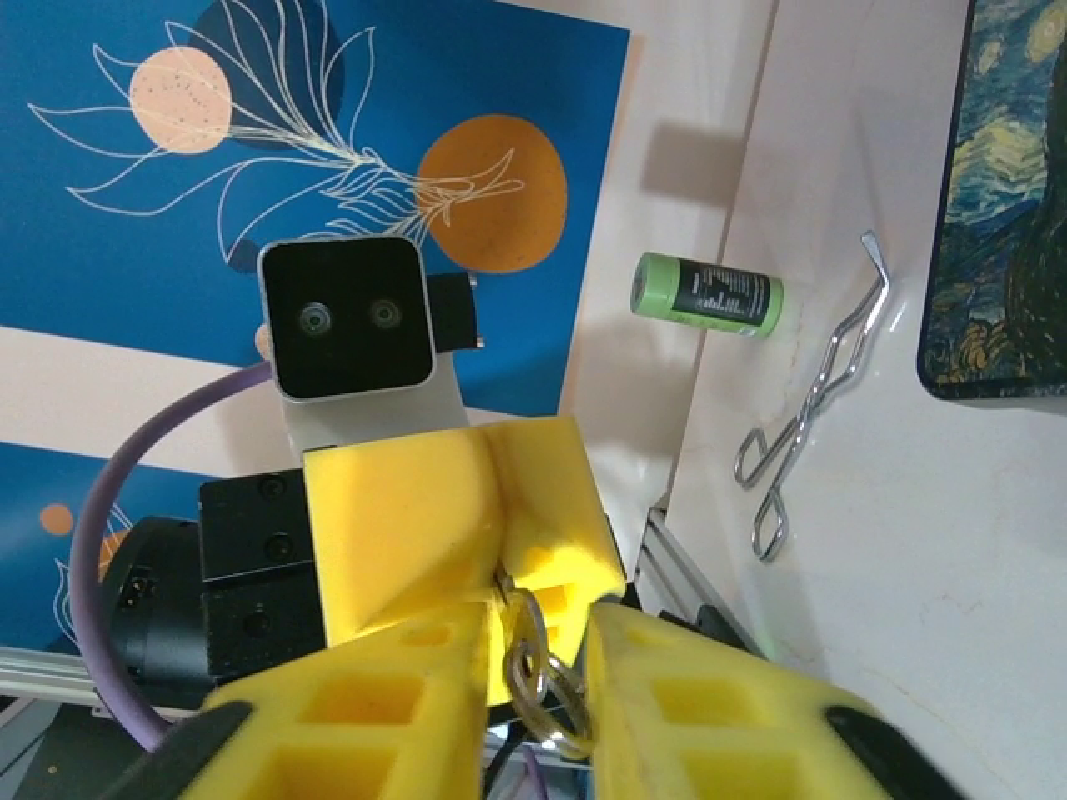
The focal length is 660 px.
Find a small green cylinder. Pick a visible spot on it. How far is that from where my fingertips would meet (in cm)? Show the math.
Where the fingertips would meet: at (539, 634), depth ≈ 9.4 cm
Small green cylinder: at (704, 295), depth ≈ 49.9 cm
Ahead = object depth - fingertip depth = 49.9 - 9.4 = 40.5 cm
Right of the fingertips ≈ 13.1 cm
Down from the fingertips ≈ -11.3 cm
Distance = √(ahead² + right² + down²) = √(40.5² + 13.1² + (-11.3)²) = 44.0 cm
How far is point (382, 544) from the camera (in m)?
0.095
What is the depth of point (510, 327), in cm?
70.9
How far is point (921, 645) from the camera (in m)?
0.296
